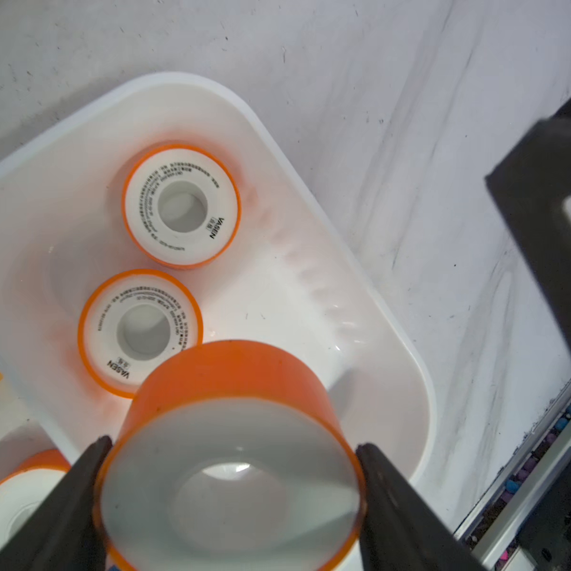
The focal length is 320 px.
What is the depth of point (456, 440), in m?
0.252
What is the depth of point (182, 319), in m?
0.193
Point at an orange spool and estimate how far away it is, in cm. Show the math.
Location: (231, 413)
Edge pixels: (107, 455), (355, 455)
Apparent span = 355 − 107 = 248 px
Real span ≈ 6.0 cm
Depth = focal length × real span ÷ apparent span = 320 × 6.0 ÷ 248 = 7.7 cm
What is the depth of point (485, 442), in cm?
25.7
